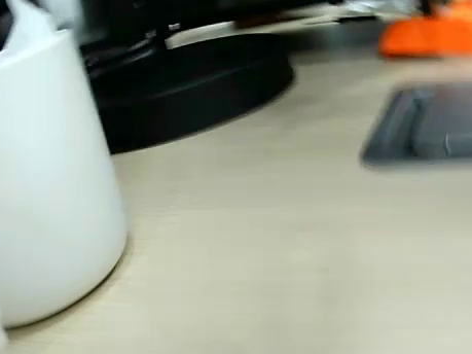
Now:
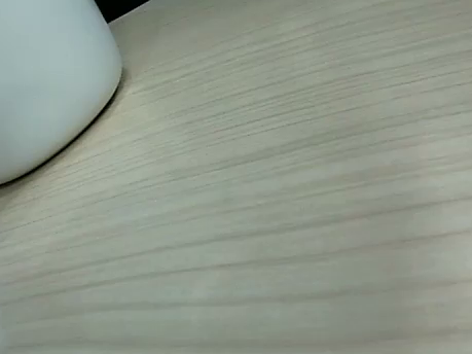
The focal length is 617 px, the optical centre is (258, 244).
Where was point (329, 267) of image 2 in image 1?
out of view
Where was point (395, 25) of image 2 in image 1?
[404, 297]
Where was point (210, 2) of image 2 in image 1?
[233, 174]
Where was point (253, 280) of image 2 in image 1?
out of view
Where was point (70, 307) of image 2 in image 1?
out of view
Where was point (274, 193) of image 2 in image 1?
out of view
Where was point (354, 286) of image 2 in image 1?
out of view
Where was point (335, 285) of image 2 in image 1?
out of view
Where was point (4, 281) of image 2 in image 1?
out of view
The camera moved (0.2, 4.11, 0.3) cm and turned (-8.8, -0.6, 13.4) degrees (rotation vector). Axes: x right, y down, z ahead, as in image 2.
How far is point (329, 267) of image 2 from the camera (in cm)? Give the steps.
Match in image 1: out of view, so can't triangulate
Depth by eye: about 10.2 cm
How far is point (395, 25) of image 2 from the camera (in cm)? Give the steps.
Match in image 1: (404, 297)
Lens distortion: too large to triangulate
Depth by eye: about 15.6 cm
